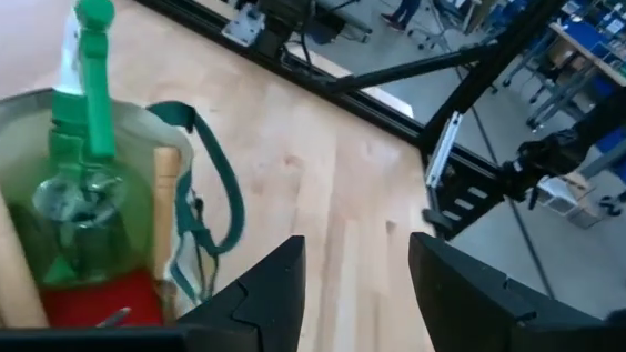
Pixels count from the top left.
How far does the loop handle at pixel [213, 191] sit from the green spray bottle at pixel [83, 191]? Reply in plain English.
~7.8 inches
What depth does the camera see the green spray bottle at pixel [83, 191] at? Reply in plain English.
About 8.6 inches from the camera.
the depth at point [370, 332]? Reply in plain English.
It's 15.1 inches away.
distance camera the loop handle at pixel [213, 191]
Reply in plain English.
The camera is 16.4 inches from the loop handle at pixel [213, 191].
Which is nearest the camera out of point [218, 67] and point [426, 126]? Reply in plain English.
Going with point [218, 67].
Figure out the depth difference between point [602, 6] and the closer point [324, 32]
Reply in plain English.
That's about 137.1 inches.
